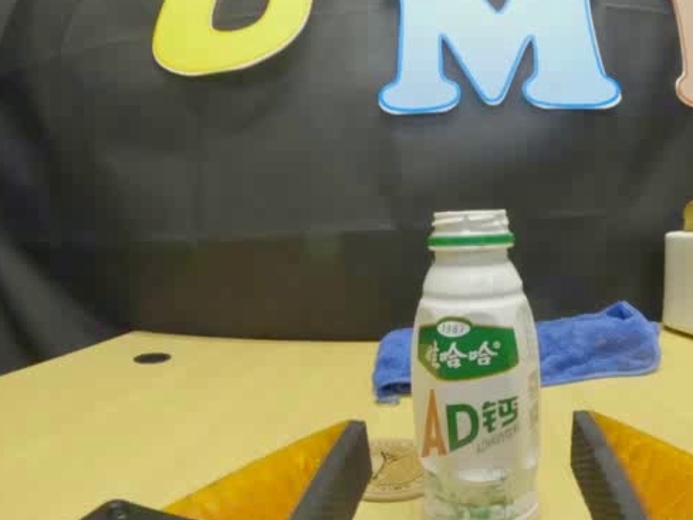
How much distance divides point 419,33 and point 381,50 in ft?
0.25

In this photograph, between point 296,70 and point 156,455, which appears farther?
point 296,70

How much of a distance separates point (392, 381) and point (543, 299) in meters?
0.36

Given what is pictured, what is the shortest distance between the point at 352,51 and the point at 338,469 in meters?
0.78

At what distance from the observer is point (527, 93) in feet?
2.26

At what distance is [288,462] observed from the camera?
12.9 cm

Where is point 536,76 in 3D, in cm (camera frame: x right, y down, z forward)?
(31.0, -36.0, 68.2)

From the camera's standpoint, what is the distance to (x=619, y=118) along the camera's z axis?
2.189 ft

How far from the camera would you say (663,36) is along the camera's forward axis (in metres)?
0.63

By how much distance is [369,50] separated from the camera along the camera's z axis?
730 millimetres

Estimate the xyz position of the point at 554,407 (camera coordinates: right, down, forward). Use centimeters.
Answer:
(21.2, 18.5, 43.6)

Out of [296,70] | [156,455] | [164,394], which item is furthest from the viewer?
[296,70]

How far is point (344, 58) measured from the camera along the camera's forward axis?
74.0 centimetres

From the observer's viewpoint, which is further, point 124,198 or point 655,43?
point 124,198

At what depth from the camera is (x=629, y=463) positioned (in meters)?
0.10

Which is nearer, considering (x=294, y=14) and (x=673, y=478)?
(x=673, y=478)

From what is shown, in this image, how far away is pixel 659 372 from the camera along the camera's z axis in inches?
17.91

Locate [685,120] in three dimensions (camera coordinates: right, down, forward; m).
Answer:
(0.612, -0.295, 0.644)

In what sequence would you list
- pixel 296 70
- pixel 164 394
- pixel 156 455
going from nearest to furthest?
pixel 156 455, pixel 164 394, pixel 296 70

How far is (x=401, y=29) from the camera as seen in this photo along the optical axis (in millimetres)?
714

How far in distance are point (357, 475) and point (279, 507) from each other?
0.04 meters

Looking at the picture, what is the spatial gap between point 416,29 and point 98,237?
0.78 metres

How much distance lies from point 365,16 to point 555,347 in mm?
697
